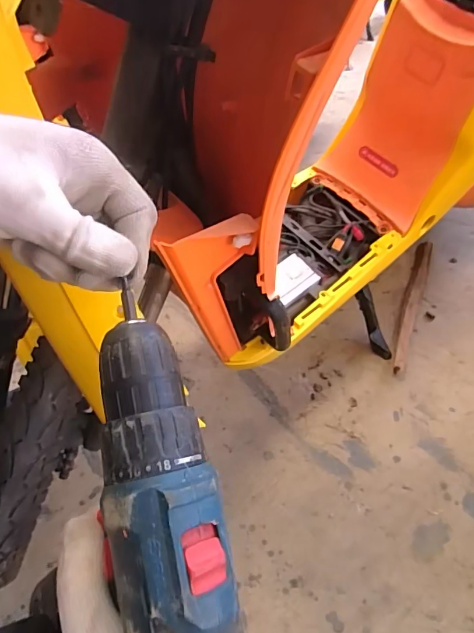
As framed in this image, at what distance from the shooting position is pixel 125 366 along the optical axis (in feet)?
0.65

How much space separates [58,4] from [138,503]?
0.950 feet

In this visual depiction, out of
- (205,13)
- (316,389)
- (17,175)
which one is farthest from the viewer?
(316,389)

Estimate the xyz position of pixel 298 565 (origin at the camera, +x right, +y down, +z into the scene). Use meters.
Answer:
(0.093, 0.378, 0.651)

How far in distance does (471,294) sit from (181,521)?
1121 millimetres

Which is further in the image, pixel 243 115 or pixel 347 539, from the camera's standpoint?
pixel 347 539

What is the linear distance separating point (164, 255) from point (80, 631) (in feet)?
0.76

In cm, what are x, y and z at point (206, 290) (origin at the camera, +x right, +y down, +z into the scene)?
(-2.7, -2.2, 38.3)

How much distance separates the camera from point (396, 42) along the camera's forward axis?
68.9 centimetres

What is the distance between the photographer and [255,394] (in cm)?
87.3

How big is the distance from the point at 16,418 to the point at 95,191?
0.973 feet

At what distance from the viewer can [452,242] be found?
1.24m

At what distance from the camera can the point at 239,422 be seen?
82.4 centimetres

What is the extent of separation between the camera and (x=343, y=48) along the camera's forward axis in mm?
255

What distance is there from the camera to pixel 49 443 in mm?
430

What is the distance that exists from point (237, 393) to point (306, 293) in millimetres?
263

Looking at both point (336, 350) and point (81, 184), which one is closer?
point (81, 184)

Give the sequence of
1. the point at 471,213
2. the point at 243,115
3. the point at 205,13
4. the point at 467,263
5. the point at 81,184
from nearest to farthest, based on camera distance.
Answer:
the point at 81,184 → the point at 205,13 → the point at 243,115 → the point at 467,263 → the point at 471,213

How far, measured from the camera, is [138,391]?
0.19 m

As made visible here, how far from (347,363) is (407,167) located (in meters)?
0.40

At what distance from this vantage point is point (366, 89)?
783 mm

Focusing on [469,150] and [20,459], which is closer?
[20,459]

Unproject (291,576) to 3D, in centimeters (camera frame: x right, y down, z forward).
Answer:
(8.1, 38.9, 64.0)
